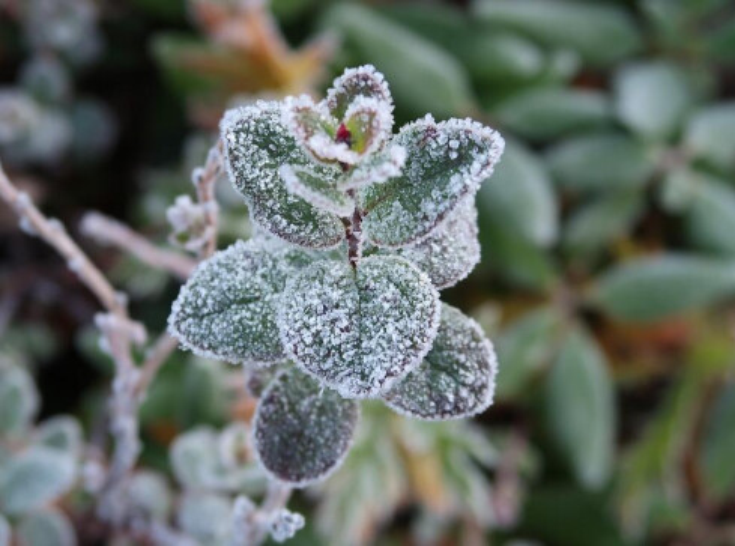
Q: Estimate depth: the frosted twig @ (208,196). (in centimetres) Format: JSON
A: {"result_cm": 17.6}
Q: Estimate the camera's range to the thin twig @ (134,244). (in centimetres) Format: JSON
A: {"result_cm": 21.0}
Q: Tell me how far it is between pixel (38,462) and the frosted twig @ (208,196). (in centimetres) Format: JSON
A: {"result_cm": 7.0}
